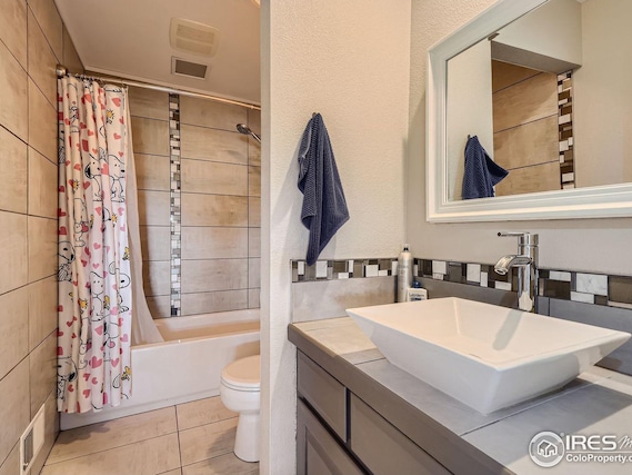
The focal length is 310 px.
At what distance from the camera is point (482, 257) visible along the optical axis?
107cm

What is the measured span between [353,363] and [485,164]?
0.82 metres

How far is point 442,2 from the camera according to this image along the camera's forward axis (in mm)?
1210

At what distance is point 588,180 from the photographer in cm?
81

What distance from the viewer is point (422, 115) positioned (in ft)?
4.29

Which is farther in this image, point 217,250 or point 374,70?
point 217,250

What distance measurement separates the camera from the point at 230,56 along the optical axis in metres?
2.16

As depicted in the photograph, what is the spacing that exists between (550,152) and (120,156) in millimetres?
2094

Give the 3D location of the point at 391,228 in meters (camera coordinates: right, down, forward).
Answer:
(0.33, -0.04, 1.35)

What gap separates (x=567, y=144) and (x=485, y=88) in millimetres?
353

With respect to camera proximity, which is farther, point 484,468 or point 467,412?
point 467,412

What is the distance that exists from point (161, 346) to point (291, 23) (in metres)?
1.95

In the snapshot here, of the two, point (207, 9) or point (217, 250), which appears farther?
point (217, 250)

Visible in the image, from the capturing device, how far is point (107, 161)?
5.90ft

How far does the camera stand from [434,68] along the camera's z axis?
4.01 feet

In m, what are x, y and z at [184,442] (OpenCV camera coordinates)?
(-0.73, 1.14, 1.71)

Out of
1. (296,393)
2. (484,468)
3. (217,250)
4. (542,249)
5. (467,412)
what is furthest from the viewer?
(217,250)

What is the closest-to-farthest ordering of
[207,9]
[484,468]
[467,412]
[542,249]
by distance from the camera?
[484,468] → [467,412] → [542,249] → [207,9]

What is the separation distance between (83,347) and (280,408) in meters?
1.30

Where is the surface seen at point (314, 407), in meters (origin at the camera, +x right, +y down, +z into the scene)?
(0.00, 0.54, 0.99)

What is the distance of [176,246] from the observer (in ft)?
8.69

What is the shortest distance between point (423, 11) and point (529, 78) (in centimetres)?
60

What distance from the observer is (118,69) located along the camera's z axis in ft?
7.60
